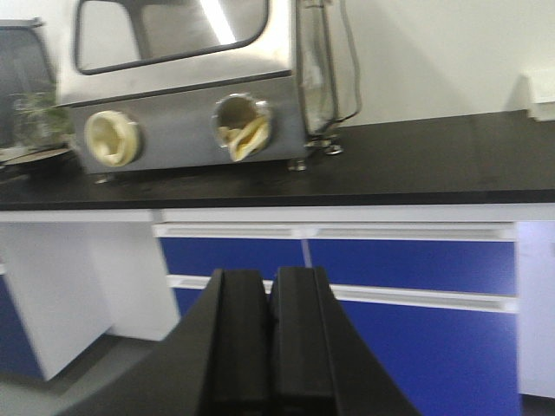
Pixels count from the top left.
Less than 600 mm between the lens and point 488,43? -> No
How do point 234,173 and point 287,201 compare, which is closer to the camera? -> Point 287,201
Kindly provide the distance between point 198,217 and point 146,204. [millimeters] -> 142 mm
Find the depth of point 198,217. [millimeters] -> 1002 mm
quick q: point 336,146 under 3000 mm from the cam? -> Yes
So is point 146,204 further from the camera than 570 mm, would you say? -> Yes
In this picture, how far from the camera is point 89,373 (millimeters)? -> 1661 mm
